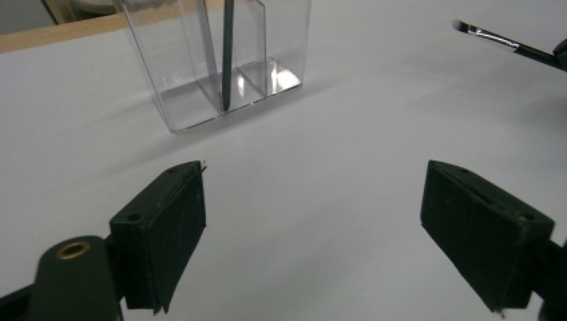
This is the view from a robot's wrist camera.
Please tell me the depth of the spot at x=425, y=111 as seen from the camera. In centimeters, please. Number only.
25.4
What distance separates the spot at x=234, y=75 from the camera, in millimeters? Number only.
220
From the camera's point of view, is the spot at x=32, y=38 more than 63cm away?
no
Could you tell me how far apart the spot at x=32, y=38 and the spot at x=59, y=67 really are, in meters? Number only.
0.125
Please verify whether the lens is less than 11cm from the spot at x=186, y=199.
yes
